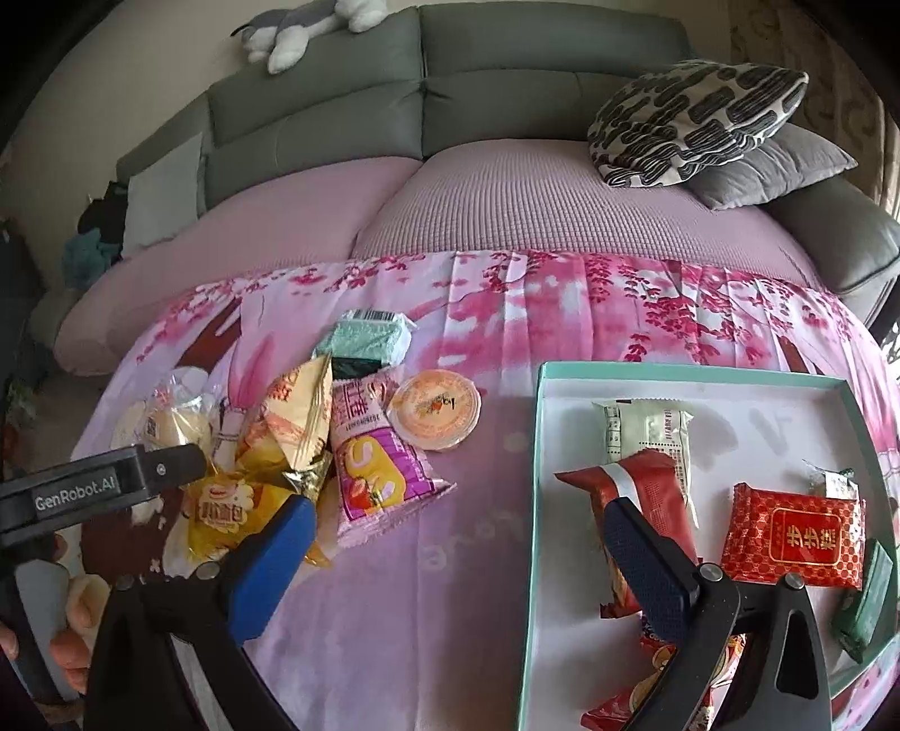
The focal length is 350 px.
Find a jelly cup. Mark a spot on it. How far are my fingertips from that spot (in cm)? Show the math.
Where the fingertips would meet: pixel (459, 492), depth: about 12.9 cm
Jelly cup: pixel (436, 411), depth: about 18.0 cm
Forward = object depth - fingertip depth = 18.0 - 12.9 = 5.1 cm
Right of the fingertips: about -1.1 cm
Down from the fingertips: about -2.9 cm
Straight-line distance = sqrt(forward^2 + right^2 + down^2) = sqrt(5.1^2 + (-1.1)^2 + (-2.9)^2) = 6.0 cm
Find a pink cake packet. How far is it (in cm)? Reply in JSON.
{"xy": [375, 473], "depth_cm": 16.5}
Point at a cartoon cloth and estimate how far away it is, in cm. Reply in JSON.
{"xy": [482, 538], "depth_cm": 16.8}
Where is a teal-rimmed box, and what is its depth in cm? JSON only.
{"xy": [693, 373], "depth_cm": 18.3}
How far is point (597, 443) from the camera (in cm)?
18.8
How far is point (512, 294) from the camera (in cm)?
28.1
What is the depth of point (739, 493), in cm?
14.6
